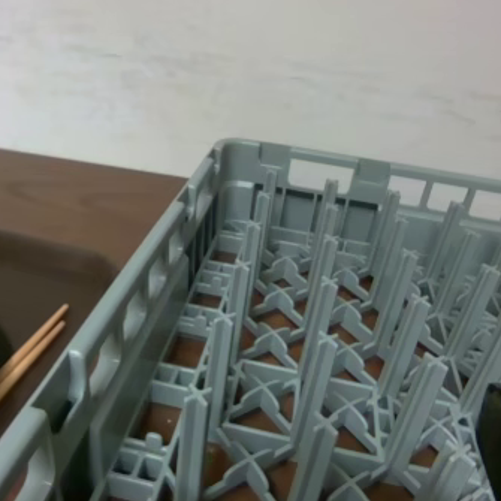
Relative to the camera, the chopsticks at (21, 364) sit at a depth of 12.6 inches.
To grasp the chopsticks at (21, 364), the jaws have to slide left.
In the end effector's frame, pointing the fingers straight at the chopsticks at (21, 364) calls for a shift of 5.5 inches left and 5.1 inches down.
